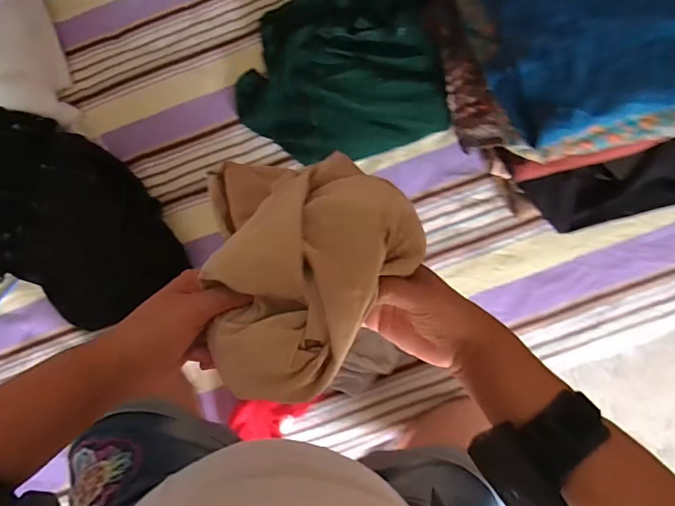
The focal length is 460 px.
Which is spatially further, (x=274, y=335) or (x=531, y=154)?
(x=531, y=154)

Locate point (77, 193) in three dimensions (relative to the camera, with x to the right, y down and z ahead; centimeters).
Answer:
(-44.6, -10.1, 77.8)

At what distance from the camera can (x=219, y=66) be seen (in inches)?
31.94

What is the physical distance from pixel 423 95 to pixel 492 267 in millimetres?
305

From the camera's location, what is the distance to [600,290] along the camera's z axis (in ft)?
2.412

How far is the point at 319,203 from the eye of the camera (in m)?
0.305

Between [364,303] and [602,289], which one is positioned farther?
[602,289]

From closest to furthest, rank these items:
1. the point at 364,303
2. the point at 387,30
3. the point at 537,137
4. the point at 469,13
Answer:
the point at 364,303 → the point at 537,137 → the point at 469,13 → the point at 387,30

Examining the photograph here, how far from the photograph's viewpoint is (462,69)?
0.686m

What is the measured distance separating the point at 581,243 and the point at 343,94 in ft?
1.492

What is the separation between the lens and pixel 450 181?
0.778 meters

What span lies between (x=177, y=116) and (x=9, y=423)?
2.119ft

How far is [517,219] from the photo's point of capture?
29.43 inches

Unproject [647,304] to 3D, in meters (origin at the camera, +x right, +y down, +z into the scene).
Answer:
(0.489, 0.080, 0.732)

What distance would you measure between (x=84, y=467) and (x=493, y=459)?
479 mm

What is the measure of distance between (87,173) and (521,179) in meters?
0.715

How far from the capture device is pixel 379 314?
1.285 feet

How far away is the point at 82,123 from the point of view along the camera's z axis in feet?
2.649

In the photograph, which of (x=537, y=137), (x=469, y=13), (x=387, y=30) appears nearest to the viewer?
(x=537, y=137)

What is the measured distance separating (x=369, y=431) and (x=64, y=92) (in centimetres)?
79.5

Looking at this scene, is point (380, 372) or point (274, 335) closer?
point (274, 335)

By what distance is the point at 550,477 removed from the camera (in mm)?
308

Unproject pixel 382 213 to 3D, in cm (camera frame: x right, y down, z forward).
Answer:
(3.0, -2.7, 30.8)
